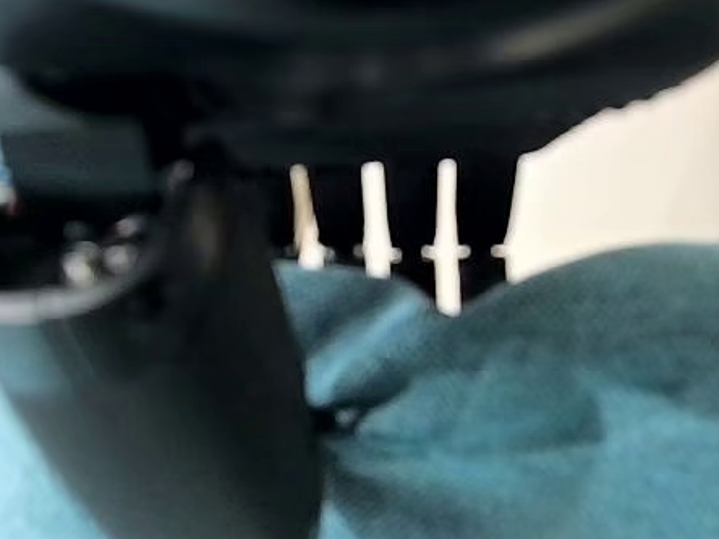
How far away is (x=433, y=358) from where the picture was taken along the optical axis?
110 mm

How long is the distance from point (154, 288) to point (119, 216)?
0.047 ft

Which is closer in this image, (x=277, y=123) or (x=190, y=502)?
(x=277, y=123)

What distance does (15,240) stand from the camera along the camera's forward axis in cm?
7.1

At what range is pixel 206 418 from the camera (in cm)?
7.7

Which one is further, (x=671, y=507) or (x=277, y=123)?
(x=671, y=507)

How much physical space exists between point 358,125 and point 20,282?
0.05 meters

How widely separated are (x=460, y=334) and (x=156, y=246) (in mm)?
70

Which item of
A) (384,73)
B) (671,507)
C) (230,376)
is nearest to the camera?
(384,73)

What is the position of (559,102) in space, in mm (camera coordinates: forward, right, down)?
(59, 25, -21)

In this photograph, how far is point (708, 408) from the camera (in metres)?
0.10

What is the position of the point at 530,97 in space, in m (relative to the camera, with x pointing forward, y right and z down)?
(0.058, 0.021, -0.021)

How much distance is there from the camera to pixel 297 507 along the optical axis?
3.78 inches

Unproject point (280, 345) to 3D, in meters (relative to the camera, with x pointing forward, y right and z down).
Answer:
(0.086, -0.013, 0.013)

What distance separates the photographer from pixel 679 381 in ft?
0.34

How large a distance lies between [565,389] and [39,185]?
0.10 m

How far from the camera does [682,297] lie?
10.4 cm

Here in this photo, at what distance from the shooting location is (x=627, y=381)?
0.11m

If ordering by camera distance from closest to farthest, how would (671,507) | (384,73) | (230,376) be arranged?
(384,73), (230,376), (671,507)

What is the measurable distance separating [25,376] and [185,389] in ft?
0.06

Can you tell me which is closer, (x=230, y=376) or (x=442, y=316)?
(x=230, y=376)

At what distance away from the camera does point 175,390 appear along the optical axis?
0.07 metres

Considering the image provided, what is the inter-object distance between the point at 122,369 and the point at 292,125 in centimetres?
3.9
